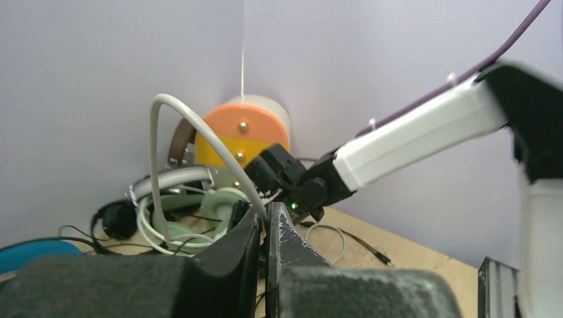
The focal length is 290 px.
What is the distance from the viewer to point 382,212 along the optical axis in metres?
0.739

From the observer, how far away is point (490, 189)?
585 mm

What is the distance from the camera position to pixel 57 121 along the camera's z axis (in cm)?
49.9

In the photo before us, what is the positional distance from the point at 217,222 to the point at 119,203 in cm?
20.5

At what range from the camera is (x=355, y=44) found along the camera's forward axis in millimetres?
650

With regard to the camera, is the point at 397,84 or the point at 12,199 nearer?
the point at 12,199

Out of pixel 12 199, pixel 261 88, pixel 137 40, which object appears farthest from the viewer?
pixel 261 88

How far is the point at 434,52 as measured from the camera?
569mm

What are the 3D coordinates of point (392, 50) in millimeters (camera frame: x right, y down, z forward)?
(229, -241, 613)

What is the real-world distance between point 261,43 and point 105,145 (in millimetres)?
473

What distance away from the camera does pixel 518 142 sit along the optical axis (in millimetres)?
260

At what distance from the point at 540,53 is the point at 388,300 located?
64.7 cm

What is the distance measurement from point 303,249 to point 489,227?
0.689 metres

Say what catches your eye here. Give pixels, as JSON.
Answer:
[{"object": "thin grey-white cable", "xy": [219, 152]}]

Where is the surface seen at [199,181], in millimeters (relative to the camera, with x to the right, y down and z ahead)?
(-176, 40, 581)

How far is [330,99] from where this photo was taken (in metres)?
0.728

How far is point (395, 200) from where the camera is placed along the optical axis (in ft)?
2.331

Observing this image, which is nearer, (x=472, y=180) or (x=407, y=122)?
(x=407, y=122)
